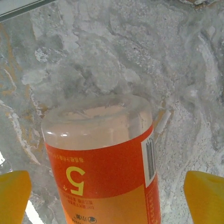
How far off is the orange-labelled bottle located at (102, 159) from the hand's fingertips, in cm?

2.5

